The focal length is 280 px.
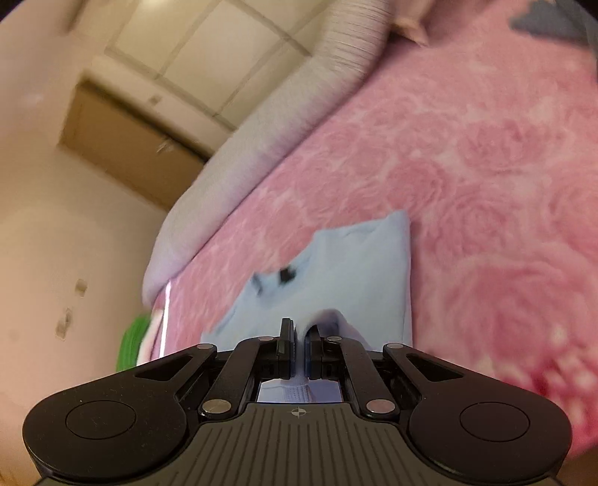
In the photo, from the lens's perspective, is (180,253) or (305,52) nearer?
(180,253)

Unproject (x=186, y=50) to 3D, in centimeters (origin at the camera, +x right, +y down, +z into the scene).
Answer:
(-80.0, -153.3, 149.7)

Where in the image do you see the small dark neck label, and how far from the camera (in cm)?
(287, 275), 45.1 cm

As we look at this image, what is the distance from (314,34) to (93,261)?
2340 mm

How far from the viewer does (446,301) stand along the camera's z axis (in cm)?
23.0

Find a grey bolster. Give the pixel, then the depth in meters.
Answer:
[261,123], 0.781 meters

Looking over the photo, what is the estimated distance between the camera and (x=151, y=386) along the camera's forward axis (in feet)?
0.200

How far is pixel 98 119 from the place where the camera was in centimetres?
163.8

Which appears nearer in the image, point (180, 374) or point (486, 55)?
point (180, 374)

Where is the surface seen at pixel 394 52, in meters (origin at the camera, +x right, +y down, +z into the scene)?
(0.263, -0.563, 0.569)

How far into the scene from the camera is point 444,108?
0.349 m

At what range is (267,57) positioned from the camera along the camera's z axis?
159.7cm

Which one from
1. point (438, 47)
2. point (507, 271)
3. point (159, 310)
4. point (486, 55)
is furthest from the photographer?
point (159, 310)

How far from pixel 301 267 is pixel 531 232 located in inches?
12.53

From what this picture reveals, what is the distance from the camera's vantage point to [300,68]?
2.584 feet

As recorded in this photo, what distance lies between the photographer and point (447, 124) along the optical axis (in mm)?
331

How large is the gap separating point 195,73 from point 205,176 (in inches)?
49.57

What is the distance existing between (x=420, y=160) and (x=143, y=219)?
2.484 m

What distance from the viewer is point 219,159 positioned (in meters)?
0.978
